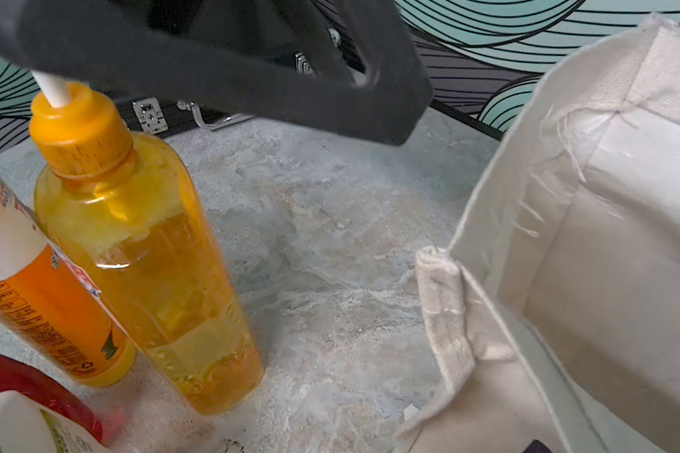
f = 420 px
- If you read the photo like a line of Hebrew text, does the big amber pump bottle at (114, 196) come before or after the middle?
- After
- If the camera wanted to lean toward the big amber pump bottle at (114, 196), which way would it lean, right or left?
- Left
